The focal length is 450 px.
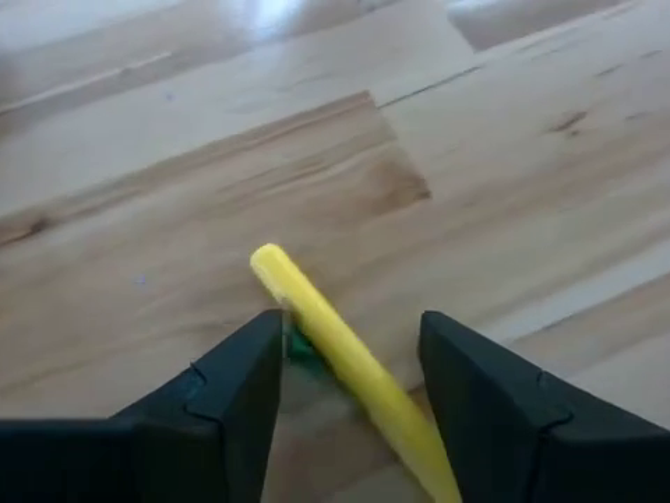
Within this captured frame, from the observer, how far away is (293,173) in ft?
0.424

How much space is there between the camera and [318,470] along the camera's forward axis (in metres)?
0.098

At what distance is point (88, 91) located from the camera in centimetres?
14.4

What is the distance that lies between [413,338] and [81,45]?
14.8 centimetres

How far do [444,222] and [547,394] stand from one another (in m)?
0.062

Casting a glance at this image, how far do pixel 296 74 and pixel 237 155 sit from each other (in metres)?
0.035

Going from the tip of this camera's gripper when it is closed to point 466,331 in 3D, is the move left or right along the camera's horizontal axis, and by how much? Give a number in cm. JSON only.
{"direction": "right", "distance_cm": 2.1}

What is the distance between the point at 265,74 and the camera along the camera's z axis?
0.145m

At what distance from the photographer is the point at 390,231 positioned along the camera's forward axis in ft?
0.398

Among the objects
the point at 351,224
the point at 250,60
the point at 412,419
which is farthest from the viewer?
the point at 250,60

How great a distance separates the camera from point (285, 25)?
154mm

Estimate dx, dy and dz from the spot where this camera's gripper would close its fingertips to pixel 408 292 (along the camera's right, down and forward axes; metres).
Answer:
(0.013, -0.010, 0.004)

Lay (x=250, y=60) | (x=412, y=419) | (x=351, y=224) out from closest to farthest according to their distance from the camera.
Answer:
(x=412, y=419) < (x=351, y=224) < (x=250, y=60)

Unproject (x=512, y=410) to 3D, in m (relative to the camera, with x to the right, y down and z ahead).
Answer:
(0.026, 0.023, 0.066)

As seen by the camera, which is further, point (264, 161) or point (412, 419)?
point (264, 161)

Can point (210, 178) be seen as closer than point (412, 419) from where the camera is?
No

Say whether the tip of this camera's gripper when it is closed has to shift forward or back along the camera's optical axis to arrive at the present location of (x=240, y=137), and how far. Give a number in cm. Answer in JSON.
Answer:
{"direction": "forward", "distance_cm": 2.5}

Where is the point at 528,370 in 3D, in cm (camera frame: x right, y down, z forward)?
(3.2, 2.0, 7.5)

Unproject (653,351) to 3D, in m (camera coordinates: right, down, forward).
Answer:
(0.074, 0.023, 0.107)

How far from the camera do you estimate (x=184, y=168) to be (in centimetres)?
13.1

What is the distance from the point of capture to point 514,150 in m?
0.131

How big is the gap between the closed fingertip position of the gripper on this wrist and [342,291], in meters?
0.012

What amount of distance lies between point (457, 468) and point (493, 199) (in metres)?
0.070

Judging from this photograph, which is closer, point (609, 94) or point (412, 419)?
point (412, 419)

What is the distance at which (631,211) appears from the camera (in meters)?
0.122

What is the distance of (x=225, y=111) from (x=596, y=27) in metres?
0.124

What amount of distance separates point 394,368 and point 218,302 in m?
0.046
